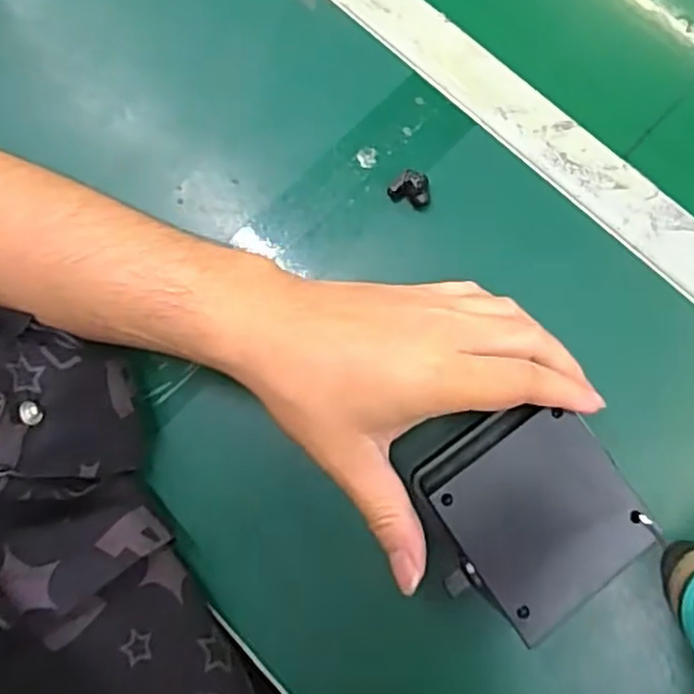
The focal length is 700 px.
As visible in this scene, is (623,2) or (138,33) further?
(623,2)

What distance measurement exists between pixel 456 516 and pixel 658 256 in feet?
0.619

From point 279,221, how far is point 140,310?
111 mm

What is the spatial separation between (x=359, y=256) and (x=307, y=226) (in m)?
0.036

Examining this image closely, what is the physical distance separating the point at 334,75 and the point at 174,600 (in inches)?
11.81

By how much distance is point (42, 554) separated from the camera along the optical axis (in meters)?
0.349

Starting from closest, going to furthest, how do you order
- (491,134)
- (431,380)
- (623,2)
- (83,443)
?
(431,380) < (83,443) < (491,134) < (623,2)

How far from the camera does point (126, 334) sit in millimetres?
353

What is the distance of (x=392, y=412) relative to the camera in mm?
330

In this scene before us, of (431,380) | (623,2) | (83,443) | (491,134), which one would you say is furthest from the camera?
(623,2)

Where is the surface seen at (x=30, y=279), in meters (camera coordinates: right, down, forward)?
(-0.150, -0.035, 0.351)

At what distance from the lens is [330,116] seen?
42.3 cm

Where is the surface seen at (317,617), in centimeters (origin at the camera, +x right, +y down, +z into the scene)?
(-1.3, 13.5, 40.9)

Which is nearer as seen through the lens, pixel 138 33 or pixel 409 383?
pixel 409 383

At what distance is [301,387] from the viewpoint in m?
0.334

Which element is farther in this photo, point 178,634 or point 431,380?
point 178,634

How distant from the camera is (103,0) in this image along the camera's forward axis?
1.501ft

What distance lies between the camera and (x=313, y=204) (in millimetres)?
419

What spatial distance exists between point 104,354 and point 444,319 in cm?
17.6

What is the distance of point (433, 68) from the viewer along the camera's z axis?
1.372 feet

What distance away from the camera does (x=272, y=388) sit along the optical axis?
337 millimetres

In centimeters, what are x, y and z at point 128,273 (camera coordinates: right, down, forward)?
(-10.2, -3.7, 34.1)

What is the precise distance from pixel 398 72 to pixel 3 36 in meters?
0.273
